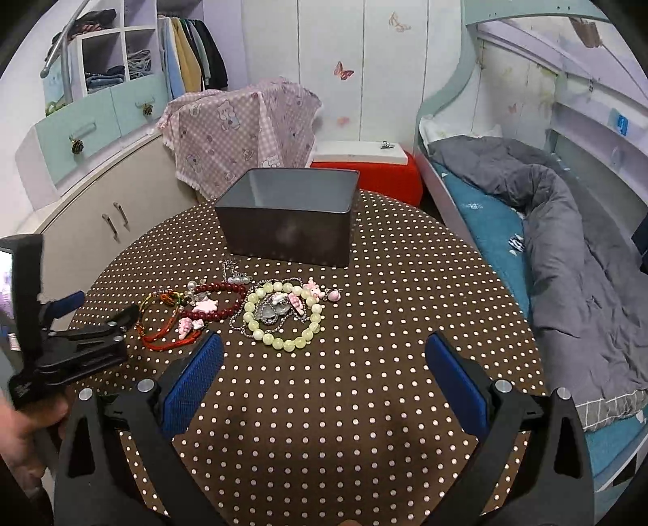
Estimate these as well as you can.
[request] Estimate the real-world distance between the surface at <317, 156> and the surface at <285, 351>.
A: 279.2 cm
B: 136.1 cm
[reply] B
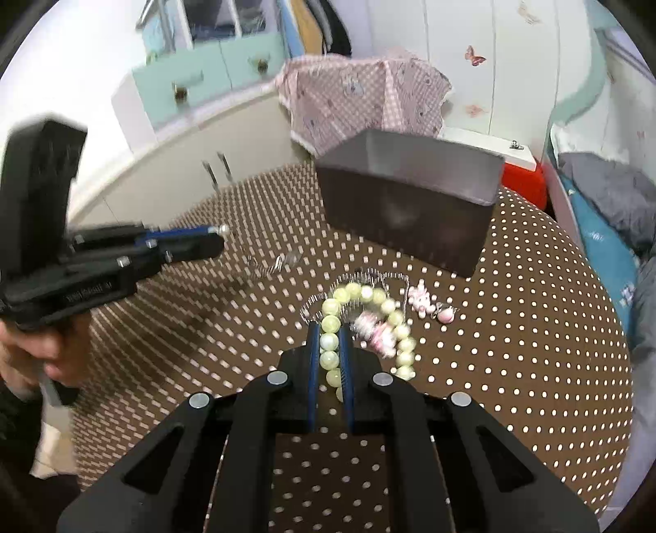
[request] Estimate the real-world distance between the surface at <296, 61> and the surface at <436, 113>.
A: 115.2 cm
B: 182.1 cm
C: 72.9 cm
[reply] C
